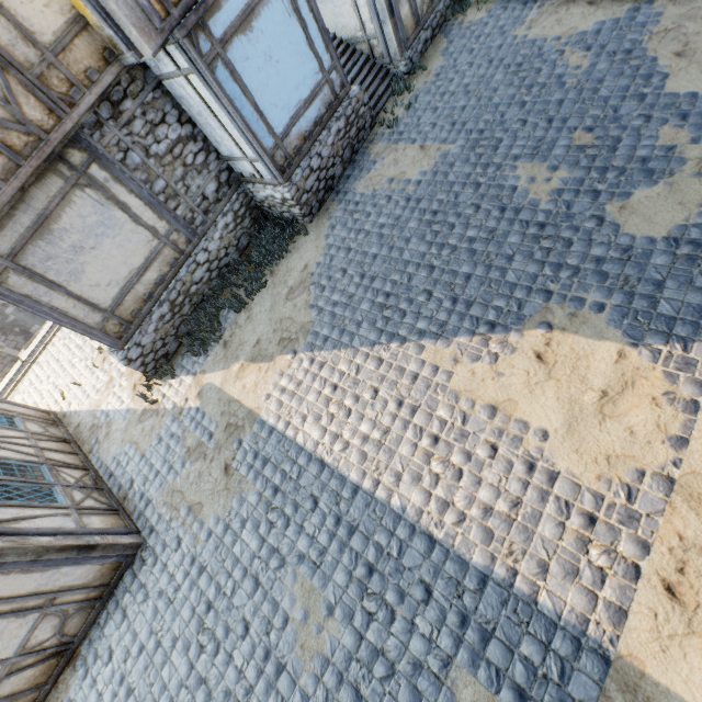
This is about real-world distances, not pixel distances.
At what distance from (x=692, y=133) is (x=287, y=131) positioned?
23.3ft

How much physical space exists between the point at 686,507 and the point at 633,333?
2114mm

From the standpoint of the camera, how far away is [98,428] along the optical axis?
8.68 meters

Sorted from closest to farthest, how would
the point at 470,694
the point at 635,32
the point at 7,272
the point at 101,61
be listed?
1. the point at 470,694
2. the point at 101,61
3. the point at 7,272
4. the point at 635,32

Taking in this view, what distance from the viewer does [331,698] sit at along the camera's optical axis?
173 inches

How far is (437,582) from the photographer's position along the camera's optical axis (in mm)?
4441

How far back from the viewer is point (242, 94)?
655cm

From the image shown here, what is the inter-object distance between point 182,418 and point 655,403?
810 centimetres

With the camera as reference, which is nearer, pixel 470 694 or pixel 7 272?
pixel 470 694

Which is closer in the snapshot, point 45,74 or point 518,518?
point 518,518

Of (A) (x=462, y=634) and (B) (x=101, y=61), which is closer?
(A) (x=462, y=634)

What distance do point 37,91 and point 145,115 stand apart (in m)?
1.88

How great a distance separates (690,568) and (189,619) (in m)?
6.72

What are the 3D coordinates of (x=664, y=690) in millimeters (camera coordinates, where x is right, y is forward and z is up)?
(2976, 3336, -3226)

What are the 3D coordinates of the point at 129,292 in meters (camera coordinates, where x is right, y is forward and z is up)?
(-4.78, 7.59, 1.27)

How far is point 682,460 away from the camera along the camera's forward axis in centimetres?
396

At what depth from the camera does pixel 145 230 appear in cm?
744

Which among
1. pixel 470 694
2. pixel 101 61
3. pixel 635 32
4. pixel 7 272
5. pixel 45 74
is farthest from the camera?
pixel 635 32

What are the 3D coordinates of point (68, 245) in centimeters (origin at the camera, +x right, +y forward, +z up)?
(-526, 653, 197)

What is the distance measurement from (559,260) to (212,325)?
23.8 feet

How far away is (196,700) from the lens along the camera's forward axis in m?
5.06

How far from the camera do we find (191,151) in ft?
25.0

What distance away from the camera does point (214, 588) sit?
5.66 meters
